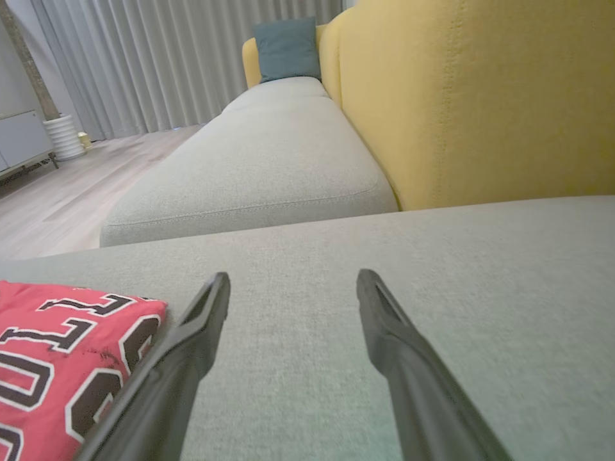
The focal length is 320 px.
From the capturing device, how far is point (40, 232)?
1.434 m

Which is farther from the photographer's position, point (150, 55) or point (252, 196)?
point (150, 55)

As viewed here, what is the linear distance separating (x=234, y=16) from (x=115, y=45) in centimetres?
126.9

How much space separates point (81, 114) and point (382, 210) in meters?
4.207

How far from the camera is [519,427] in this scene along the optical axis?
145 mm

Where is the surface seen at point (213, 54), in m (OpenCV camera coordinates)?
(-0.962, -1.780, 3.269)

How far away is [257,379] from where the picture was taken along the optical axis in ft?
0.583

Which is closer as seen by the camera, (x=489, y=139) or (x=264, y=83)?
(x=489, y=139)

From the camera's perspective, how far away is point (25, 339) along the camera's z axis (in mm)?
167

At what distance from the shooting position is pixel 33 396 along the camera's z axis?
14.2cm

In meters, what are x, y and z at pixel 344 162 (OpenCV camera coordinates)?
(0.070, -0.128, 0.616)

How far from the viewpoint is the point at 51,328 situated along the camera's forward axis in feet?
0.577

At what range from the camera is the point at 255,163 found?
63.0 centimetres

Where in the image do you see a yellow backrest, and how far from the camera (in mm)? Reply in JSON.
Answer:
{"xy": [487, 97], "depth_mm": 412}

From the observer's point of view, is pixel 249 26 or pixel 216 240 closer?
pixel 216 240

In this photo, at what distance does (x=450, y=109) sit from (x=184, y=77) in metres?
3.584

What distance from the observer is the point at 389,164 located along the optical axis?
2.120ft

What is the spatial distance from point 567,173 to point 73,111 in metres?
4.455
